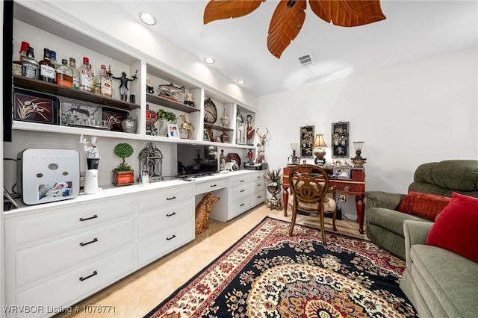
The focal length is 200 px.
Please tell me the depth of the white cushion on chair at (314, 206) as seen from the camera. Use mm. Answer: 2083 mm
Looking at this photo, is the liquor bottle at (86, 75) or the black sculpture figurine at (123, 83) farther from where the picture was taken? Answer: the black sculpture figurine
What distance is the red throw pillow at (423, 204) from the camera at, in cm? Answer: 172.1 cm
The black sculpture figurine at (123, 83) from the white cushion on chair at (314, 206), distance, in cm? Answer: 218.0 cm
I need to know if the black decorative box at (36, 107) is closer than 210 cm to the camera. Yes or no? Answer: yes
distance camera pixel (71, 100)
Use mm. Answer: 1575 mm
